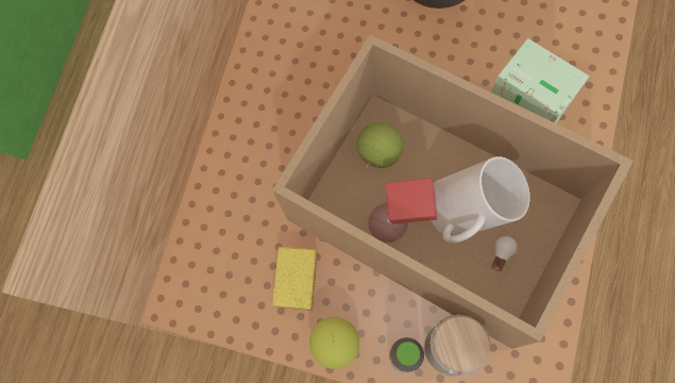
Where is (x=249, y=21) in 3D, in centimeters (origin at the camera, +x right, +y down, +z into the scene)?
(-15.2, -29.3, 114.6)

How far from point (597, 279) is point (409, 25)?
1105 mm

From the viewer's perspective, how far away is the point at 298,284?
98.6 centimetres

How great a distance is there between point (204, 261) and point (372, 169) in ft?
0.984

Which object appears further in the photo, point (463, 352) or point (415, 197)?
point (415, 197)

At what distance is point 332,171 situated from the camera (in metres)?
1.060

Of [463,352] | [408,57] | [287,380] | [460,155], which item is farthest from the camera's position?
[287,380]

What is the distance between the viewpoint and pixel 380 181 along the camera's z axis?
1.052 metres

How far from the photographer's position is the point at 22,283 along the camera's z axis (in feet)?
2.654

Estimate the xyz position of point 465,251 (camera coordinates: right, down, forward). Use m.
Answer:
(0.190, 0.090, 1.015)

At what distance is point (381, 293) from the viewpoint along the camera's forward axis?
100.7 cm

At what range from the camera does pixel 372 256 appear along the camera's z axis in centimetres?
92.1

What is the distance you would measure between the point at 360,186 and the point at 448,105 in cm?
18.3

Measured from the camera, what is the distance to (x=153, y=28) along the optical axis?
1.001 meters

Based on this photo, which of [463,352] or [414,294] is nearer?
[463,352]

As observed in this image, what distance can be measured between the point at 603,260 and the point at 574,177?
1.044 metres

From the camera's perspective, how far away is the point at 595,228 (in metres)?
0.847
